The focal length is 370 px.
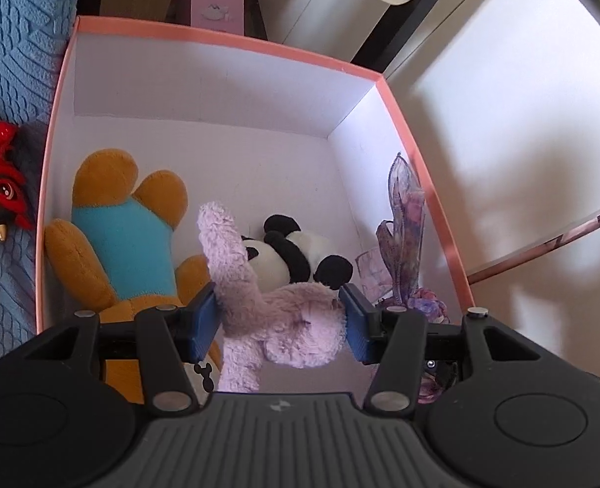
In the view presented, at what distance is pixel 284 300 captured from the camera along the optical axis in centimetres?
14.4

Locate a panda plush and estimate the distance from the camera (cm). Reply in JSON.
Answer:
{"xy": [282, 255], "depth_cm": 28.4}

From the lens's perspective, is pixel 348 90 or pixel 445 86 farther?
pixel 445 86

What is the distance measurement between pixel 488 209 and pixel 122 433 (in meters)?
0.399

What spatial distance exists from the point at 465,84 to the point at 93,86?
1.393ft

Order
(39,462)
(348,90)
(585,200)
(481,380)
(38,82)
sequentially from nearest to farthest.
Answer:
(39,462) < (481,380) < (38,82) < (585,200) < (348,90)

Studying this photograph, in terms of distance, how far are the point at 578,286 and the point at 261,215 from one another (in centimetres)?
33.4

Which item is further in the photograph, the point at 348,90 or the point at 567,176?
the point at 348,90

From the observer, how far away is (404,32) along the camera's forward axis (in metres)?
0.346

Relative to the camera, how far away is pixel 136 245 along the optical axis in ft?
0.724

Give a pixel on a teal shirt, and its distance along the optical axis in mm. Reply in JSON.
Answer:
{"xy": [119, 236], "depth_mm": 215}

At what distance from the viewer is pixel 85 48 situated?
217 mm

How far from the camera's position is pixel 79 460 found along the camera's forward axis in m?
0.043

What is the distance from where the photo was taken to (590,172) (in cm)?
25.4

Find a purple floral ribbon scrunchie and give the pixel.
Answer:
(403, 241)

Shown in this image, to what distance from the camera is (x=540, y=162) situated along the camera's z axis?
1.015 feet

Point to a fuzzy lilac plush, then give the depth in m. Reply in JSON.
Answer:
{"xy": [272, 315], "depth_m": 0.140}

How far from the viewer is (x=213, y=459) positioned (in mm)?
49

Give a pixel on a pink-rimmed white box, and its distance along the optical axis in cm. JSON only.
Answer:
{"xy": [60, 102], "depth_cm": 18.5}

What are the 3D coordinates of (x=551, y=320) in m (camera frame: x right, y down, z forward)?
(0.269, 0.088, 0.325)

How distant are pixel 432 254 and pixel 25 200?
34.5 centimetres

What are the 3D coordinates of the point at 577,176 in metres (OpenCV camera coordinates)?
(0.258, -0.054, 0.268)
